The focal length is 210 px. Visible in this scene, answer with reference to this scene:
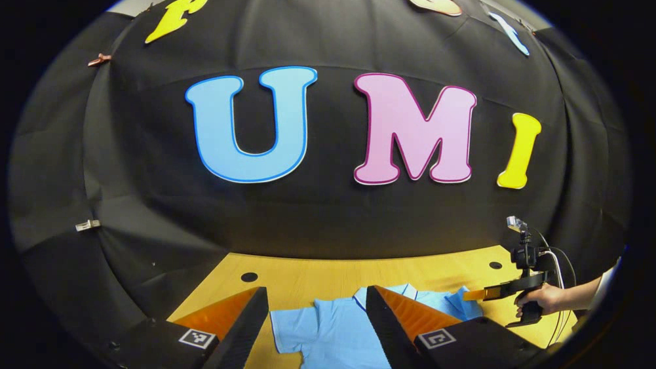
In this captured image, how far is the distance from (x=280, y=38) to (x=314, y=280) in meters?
0.760

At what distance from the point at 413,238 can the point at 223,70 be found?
76.0 centimetres

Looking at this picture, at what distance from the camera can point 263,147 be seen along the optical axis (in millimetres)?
483

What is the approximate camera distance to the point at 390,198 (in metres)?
0.543

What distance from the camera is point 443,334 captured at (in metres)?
0.058

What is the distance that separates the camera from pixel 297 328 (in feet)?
1.202

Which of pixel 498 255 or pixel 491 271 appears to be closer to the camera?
pixel 491 271

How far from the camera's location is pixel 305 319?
1.306 ft

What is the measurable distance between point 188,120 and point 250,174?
245 mm

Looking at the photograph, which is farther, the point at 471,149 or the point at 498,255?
the point at 498,255

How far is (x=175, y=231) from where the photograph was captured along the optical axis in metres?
0.570

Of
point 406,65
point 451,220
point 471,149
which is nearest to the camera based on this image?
point 406,65

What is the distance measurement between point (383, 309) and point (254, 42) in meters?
0.611

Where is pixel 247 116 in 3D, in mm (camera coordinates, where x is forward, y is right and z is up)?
(456, -190, 186)

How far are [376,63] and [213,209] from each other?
628mm

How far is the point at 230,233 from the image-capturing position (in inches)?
23.90

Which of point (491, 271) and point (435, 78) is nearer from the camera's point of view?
point (435, 78)

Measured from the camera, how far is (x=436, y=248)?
623 mm

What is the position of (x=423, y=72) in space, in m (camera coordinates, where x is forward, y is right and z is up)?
(0.427, 0.242, 0.327)

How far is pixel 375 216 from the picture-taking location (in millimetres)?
568

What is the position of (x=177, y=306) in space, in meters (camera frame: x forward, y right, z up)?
(0.523, -0.585, -0.526)

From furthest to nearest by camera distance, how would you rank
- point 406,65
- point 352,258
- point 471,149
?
point 352,258 > point 471,149 > point 406,65

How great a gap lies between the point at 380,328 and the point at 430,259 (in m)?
0.658
